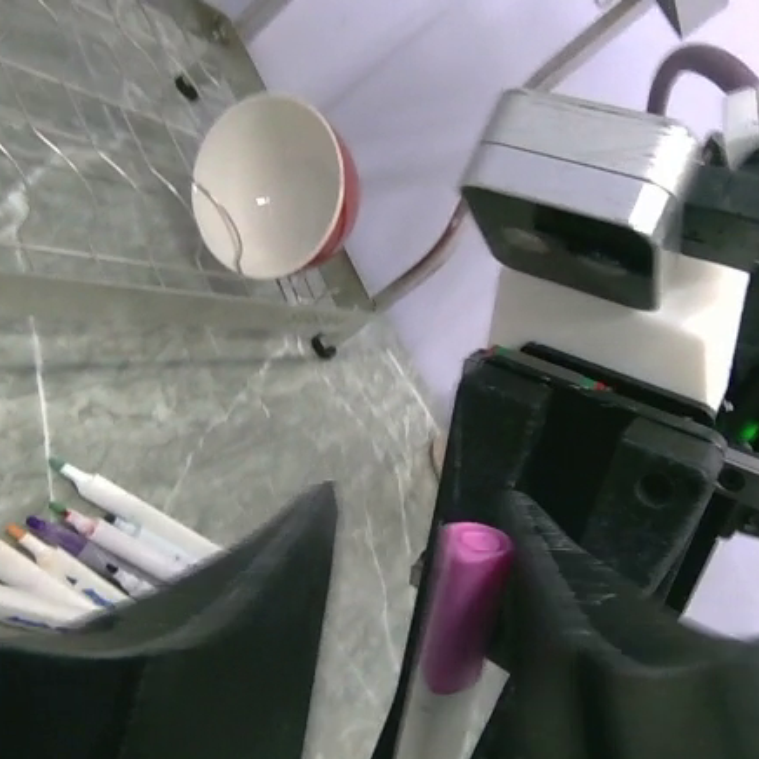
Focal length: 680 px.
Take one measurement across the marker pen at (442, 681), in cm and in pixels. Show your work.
Physical span ≈ 1.2 cm
Edge pixels: (412, 675), (474, 688)
Span in the image = √((474 − 412)² + (688 − 675)²) = 63 px
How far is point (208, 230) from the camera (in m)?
0.455
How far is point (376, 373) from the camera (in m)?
0.629
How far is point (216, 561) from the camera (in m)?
0.099
